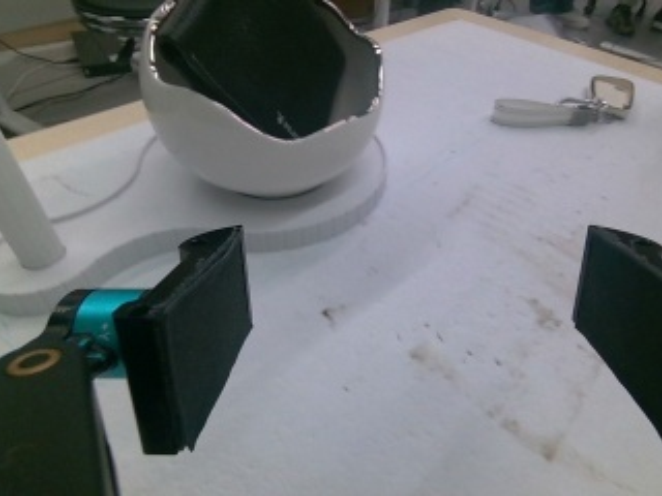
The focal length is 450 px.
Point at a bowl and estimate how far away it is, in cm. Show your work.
Location: (263, 133)
Opposite edges: (143, 98), (379, 98)
Apparent size = 379 − 143 = 236 px
Physical size ≈ 12.3 cm
Distance = focal length × physical size ÷ apparent size = 450 × 12.3 ÷ 236 = 23.5 cm
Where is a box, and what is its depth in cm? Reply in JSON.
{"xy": [245, 52], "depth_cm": 21.7}
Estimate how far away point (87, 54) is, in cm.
184.8
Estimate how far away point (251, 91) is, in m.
0.223
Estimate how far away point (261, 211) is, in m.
0.264
